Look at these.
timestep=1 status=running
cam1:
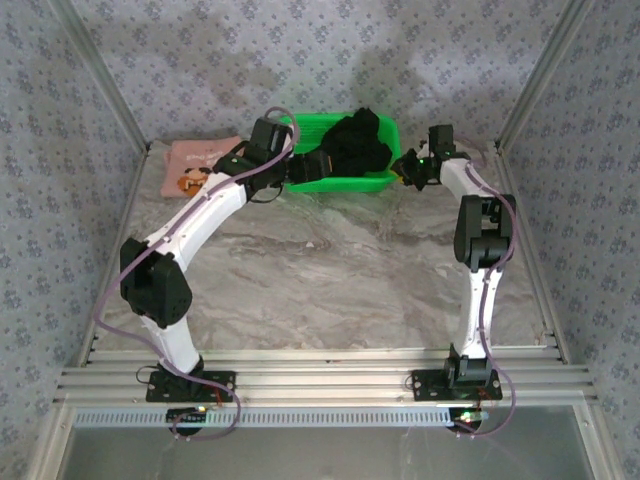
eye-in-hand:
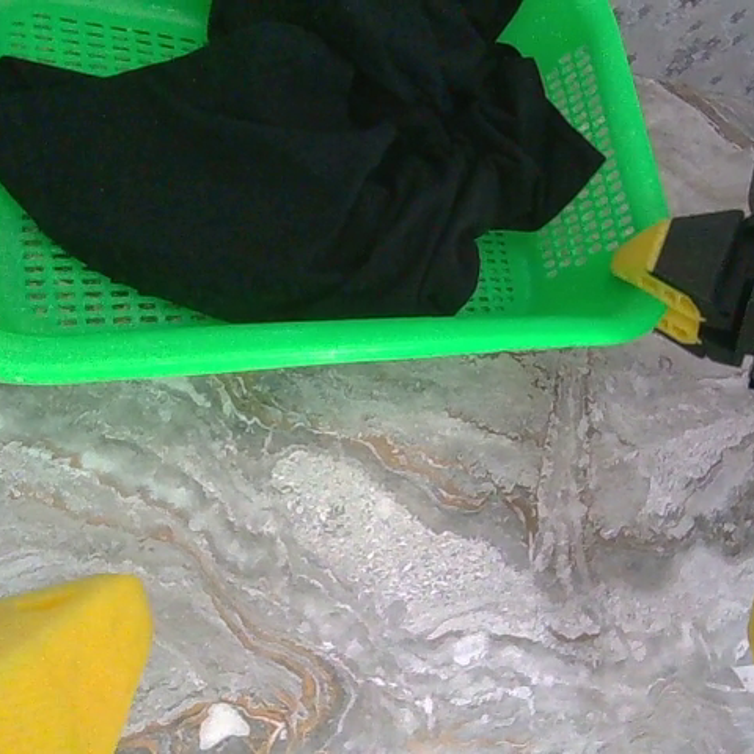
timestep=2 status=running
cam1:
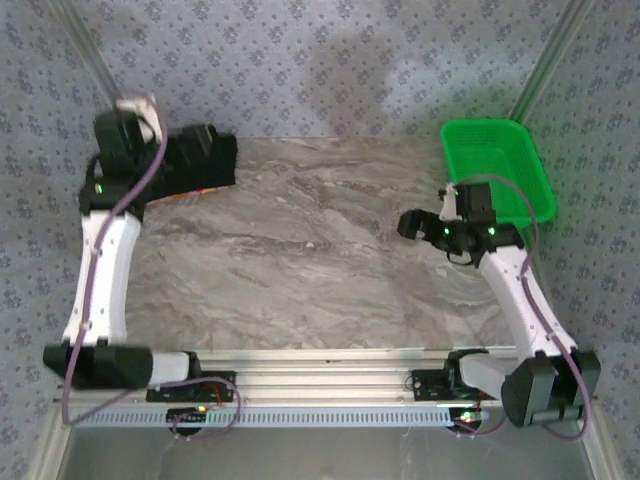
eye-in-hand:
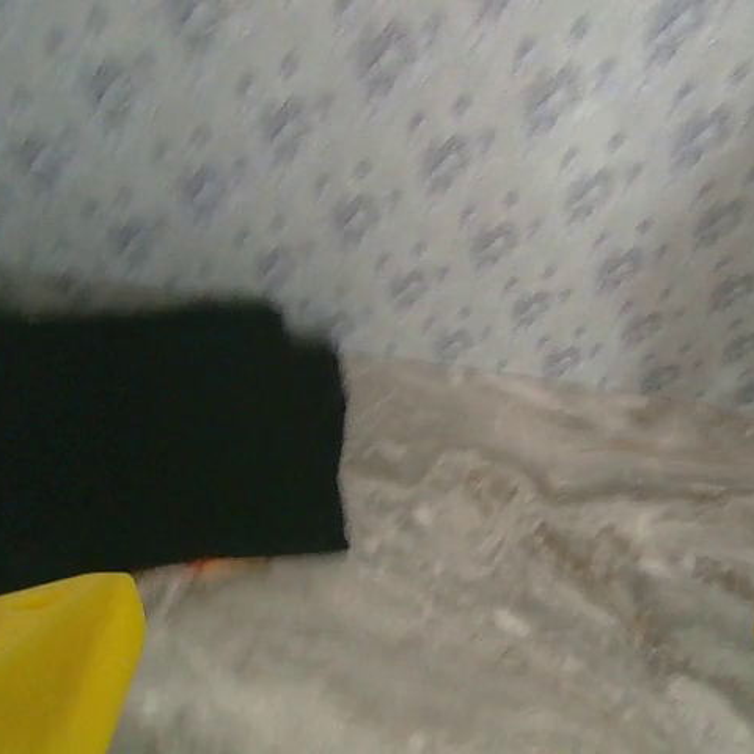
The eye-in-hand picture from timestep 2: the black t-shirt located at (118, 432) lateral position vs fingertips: 25.1 centimeters to the left
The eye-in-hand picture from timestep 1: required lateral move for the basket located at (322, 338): Left
